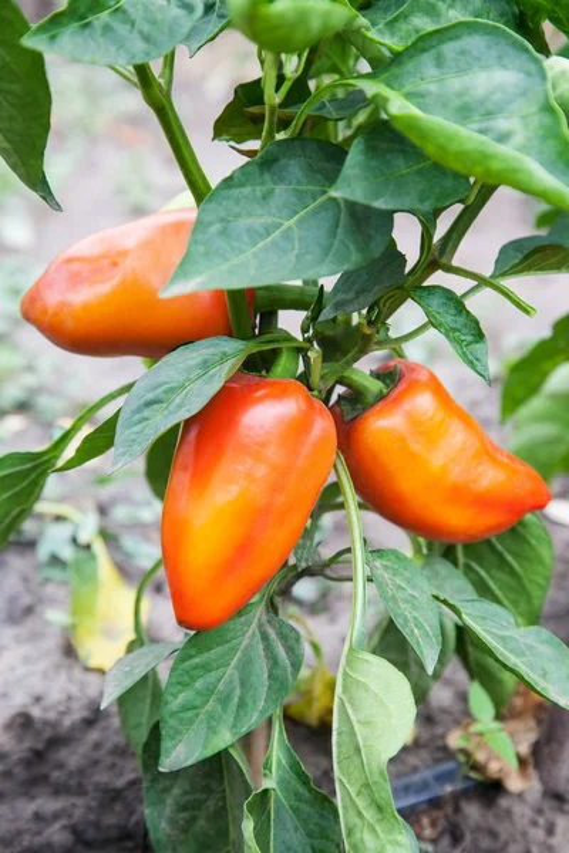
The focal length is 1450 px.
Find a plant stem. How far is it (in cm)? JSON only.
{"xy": [188, 174], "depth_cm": 54.4}
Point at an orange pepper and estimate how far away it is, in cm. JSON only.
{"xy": [242, 494], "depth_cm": 52.2}
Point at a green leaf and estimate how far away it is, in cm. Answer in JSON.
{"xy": [280, 222], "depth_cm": 47.8}
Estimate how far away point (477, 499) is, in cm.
59.3
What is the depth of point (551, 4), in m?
0.531
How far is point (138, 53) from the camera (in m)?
0.469
